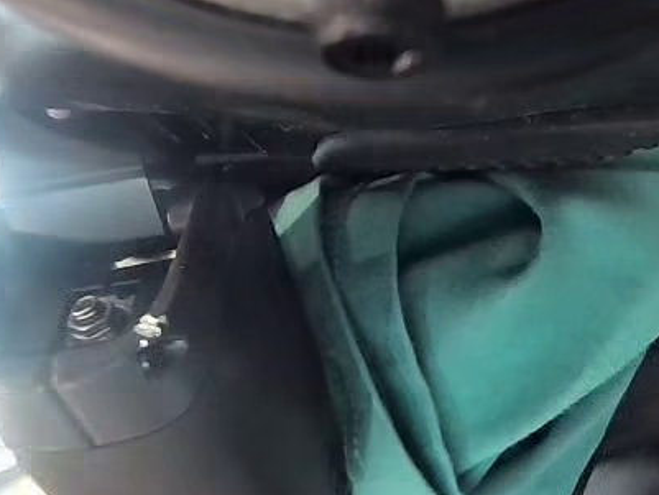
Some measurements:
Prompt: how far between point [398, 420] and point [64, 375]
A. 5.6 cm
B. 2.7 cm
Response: A

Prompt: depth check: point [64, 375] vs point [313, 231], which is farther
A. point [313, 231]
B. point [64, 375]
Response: A

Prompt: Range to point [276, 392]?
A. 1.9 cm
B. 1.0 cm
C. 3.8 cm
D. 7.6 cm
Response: D

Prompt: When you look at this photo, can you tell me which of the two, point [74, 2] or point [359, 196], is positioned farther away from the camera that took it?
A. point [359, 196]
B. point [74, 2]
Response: A

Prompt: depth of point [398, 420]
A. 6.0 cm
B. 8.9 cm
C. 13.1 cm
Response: B

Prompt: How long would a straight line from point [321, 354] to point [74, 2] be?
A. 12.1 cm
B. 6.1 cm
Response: B

